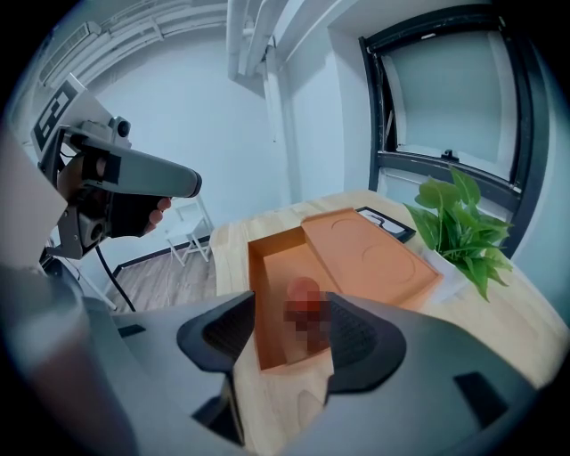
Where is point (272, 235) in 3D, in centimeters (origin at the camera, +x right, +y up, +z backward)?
(-3.0, -1.8, -30.0)

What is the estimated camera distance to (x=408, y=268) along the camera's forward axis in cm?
15.0

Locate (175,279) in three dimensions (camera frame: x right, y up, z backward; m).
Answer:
(-1.215, -0.570, -1.179)

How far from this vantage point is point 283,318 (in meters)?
0.19

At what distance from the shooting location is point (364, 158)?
2.615 feet

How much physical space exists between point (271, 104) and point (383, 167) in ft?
3.80

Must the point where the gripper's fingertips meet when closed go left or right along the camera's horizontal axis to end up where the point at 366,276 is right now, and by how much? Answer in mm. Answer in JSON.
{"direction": "right", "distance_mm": 116}

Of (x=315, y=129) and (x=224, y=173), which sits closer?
(x=315, y=129)

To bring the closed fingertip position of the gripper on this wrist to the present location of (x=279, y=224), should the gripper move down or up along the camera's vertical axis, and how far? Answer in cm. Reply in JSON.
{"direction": "up", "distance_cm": 6.2}

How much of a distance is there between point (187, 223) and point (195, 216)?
16.2cm

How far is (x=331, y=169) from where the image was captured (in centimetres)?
90.3

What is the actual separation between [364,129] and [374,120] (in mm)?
103

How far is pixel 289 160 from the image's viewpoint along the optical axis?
4.582ft

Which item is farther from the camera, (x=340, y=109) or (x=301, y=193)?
(x=301, y=193)

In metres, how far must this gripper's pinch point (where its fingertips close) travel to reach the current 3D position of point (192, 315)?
0.07

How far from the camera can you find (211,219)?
1683 mm

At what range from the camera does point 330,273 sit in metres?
0.18

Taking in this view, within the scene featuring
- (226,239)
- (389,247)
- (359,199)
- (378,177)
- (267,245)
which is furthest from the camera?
(378,177)

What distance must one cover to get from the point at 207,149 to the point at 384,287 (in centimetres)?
188.0

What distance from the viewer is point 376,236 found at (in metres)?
0.22

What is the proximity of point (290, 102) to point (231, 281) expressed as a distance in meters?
1.69

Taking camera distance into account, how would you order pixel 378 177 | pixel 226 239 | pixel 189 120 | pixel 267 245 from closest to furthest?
pixel 267 245 < pixel 226 239 < pixel 378 177 < pixel 189 120

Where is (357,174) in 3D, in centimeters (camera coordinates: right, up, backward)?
(49.0, 36.8, -83.1)

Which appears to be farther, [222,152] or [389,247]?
[222,152]

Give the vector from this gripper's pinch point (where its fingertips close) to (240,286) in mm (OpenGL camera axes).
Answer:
(-87, -69, -151)

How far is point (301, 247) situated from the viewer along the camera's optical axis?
0.33 m

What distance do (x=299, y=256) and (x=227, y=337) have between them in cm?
25.1
